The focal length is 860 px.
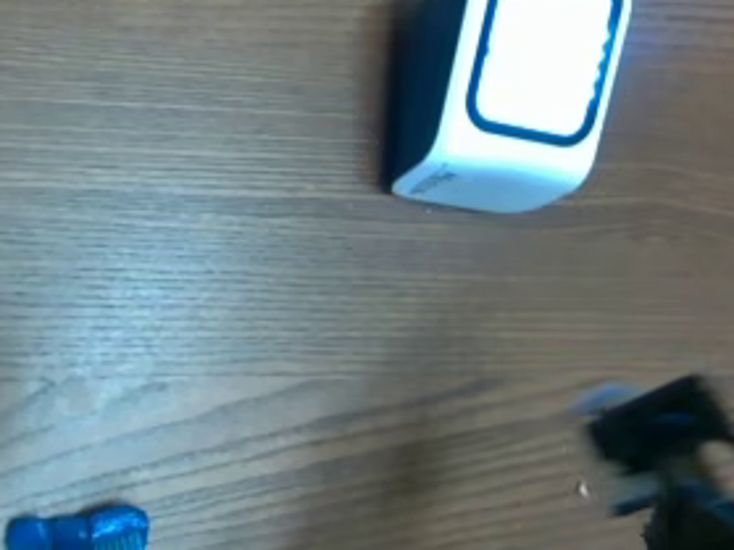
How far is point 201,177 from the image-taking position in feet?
1.383

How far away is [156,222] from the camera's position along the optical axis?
409mm

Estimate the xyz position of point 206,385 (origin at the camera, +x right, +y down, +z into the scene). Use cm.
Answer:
(-7.8, 5.4, 41.2)

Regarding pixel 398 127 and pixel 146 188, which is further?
pixel 398 127

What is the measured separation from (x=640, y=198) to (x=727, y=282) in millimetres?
78

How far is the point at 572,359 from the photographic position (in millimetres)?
513

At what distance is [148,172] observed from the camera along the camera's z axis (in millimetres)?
409

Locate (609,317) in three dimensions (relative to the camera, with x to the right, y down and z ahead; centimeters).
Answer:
(13.4, 2.3, 52.8)

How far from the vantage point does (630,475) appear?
32.2 cm

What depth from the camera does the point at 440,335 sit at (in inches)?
18.74

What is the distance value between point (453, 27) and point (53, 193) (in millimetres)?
207

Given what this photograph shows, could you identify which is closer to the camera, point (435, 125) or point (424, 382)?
point (435, 125)

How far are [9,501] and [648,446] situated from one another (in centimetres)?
25.9

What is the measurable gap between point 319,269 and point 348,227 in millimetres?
28

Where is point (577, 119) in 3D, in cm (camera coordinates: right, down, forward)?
(10.0, -7.6, 44.1)

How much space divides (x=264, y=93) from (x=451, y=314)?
0.155 m

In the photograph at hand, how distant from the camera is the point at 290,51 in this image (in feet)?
1.485

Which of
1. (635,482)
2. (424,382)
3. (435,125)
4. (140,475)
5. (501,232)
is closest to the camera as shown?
(635,482)

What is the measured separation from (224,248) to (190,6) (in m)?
0.128

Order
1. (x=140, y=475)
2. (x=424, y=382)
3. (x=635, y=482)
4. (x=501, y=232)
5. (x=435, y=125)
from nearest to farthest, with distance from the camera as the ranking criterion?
(x=635, y=482), (x=140, y=475), (x=435, y=125), (x=424, y=382), (x=501, y=232)

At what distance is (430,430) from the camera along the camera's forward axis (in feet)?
1.531

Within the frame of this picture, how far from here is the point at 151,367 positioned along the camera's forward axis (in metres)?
0.401

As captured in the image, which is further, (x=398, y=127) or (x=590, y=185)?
(x=590, y=185)
